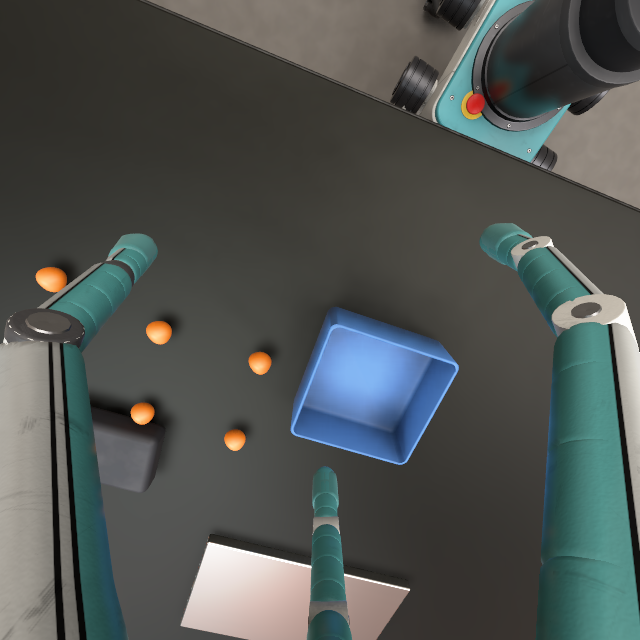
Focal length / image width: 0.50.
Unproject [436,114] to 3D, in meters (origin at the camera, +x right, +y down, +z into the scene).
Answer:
(0.222, -0.391, 0.637)

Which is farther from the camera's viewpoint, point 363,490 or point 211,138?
point 363,490

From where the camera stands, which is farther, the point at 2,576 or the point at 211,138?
the point at 211,138

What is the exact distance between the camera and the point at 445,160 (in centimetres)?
27.8

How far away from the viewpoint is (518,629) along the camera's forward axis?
50.5 centimetres

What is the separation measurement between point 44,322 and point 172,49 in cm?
27.2

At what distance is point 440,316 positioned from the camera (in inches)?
12.87

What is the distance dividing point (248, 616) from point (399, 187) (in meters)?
0.58

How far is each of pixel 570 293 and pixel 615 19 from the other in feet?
1.59

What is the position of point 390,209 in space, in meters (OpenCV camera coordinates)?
(0.061, -0.096, 0.292)

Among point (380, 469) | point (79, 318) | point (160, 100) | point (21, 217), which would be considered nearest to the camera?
point (79, 318)

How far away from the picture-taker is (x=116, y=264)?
0.12 m

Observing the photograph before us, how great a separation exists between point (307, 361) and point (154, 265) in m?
0.17

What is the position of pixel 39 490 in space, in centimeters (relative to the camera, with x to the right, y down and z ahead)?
(-4.1, 2.5, 4.9)

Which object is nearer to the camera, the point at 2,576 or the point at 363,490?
the point at 2,576

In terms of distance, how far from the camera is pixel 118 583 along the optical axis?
463mm

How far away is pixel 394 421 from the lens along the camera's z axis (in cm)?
36.7

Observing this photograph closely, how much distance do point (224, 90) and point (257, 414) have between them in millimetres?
301

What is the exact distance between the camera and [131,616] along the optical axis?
1.604 ft

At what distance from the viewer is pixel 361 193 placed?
0.942ft

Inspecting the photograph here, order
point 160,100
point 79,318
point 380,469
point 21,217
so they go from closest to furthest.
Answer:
1. point 79,318
2. point 160,100
3. point 21,217
4. point 380,469

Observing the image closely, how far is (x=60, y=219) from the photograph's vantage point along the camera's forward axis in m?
0.29

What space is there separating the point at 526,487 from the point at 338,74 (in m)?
1.06
